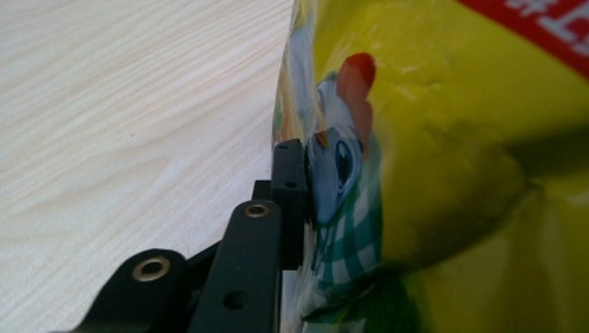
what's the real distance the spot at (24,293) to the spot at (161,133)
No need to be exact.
Approximately 0.09 metres.
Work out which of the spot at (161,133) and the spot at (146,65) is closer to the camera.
The spot at (161,133) is closest.
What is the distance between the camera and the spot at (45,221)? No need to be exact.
That's 0.14 metres.
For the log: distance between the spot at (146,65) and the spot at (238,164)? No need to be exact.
Close to 0.10 metres.
